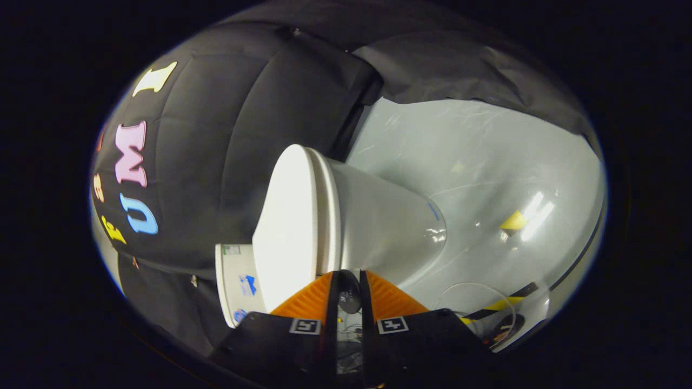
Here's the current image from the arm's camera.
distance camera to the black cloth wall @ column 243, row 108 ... 45.3 cm.
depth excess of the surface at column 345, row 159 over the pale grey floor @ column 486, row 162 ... 49.8 cm.
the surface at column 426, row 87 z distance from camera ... 47.2 cm.
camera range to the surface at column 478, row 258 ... 38.1 cm.
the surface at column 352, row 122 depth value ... 74.7 cm.
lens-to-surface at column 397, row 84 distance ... 54.9 cm.
